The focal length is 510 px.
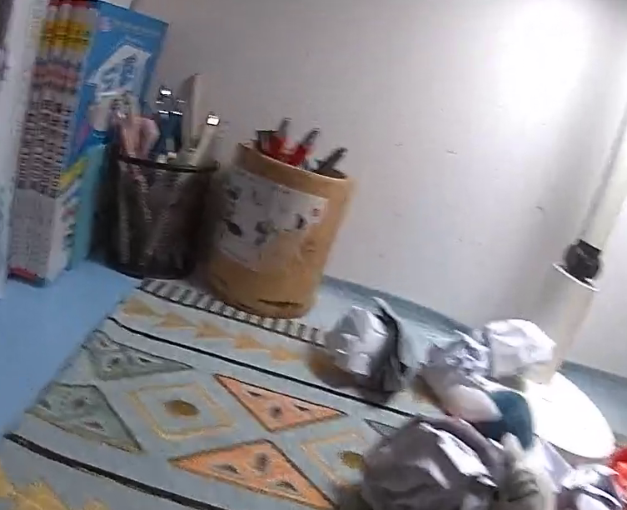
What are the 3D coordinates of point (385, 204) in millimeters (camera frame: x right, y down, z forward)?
(66, -48, 471)

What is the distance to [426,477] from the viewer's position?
0.690ft

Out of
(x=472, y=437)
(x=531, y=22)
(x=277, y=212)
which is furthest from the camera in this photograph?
(x=531, y=22)

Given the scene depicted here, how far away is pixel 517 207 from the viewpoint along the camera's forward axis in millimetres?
466

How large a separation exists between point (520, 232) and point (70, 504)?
17.41 inches

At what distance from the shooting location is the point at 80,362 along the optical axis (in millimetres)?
271

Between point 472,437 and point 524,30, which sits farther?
point 524,30

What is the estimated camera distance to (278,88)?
446mm

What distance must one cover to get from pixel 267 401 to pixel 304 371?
53 mm

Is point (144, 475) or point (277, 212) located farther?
point (277, 212)

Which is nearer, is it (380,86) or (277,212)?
(277,212)

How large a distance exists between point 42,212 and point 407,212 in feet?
1.021

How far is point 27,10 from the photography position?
24.6 centimetres

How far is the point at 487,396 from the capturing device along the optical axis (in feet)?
0.788

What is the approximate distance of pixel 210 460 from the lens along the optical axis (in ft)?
0.766

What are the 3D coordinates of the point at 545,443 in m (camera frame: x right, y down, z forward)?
(0.163, 0.116, 0.307)

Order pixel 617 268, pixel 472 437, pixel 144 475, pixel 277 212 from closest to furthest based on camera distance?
pixel 144 475 → pixel 472 437 → pixel 277 212 → pixel 617 268

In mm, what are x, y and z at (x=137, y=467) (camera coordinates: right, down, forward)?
(-80, 97, 211)

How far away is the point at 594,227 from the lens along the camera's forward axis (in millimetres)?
397

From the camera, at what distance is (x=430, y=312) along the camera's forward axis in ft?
1.630

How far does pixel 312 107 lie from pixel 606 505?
1.250ft

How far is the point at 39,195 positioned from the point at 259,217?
0.160 metres

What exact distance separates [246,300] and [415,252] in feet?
0.578
